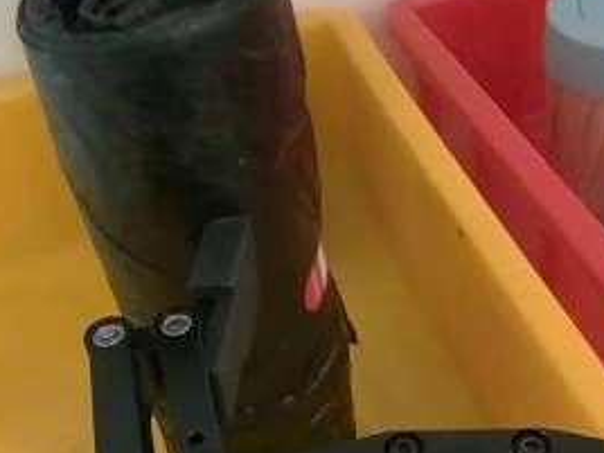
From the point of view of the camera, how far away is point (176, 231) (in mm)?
166

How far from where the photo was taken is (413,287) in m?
0.311

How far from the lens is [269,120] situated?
16.0cm

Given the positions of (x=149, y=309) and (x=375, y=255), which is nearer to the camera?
(x=149, y=309)

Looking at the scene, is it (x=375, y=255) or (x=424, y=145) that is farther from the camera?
(x=375, y=255)

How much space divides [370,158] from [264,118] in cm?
16.3

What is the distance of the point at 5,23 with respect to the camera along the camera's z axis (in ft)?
1.033

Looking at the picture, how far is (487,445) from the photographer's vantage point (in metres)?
0.115

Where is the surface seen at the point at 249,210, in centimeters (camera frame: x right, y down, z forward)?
(-0.9, -0.3, 16.7)

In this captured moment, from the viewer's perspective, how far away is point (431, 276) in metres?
0.282

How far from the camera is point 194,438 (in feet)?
0.456

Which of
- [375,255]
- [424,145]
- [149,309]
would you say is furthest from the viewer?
[375,255]

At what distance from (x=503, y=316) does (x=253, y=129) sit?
9.7 cm

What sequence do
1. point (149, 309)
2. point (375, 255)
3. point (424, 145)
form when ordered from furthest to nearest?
1. point (375, 255)
2. point (424, 145)
3. point (149, 309)

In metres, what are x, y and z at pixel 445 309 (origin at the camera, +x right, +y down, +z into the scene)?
(0.045, 0.026, 0.278)

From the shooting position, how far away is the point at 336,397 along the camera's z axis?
0.223m

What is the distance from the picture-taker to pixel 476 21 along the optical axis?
0.339 metres

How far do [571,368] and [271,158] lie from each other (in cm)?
8.6

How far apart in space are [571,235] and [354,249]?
0.118 m

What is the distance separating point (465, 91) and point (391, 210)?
0.170 ft

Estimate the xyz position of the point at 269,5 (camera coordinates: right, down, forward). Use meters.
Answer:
(-0.005, -0.038, 0.152)

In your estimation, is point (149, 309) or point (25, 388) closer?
point (149, 309)
